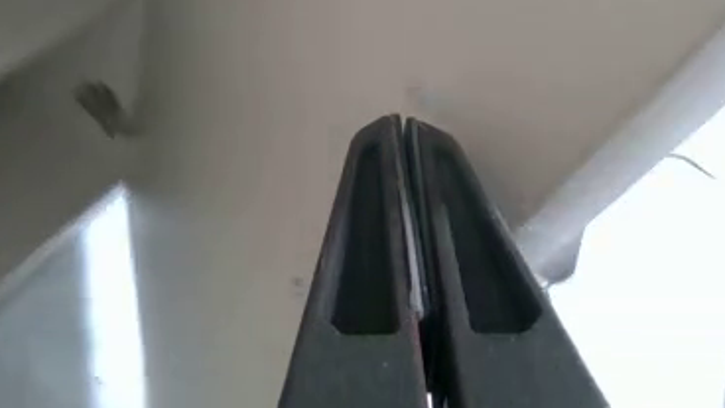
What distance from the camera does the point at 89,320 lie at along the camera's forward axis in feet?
2.453

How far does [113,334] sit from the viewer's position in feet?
2.464

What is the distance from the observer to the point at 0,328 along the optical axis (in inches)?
27.77

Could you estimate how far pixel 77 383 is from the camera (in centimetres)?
71.2

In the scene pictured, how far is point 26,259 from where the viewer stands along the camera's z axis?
0.624 meters

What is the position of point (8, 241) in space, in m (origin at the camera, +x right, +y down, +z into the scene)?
(-0.342, 0.036, 0.618)

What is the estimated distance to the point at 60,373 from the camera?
2.328 feet

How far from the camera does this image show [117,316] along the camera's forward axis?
2.502 ft

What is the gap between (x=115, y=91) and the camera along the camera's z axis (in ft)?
1.933

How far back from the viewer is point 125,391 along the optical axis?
2.394 ft
